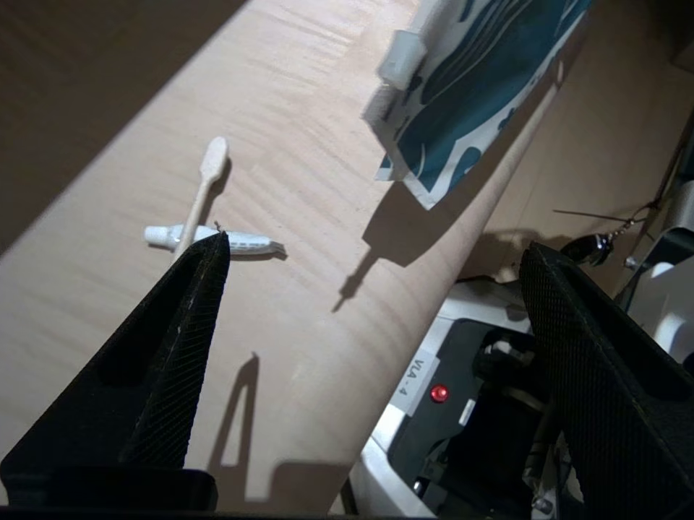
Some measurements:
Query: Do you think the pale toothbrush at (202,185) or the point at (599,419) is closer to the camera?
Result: point at (599,419)
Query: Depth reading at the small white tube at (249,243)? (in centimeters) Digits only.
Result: 23.5
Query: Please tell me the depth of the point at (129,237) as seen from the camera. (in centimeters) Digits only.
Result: 24.7
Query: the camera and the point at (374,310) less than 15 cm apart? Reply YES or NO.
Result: NO
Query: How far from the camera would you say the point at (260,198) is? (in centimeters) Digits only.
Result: 26.1
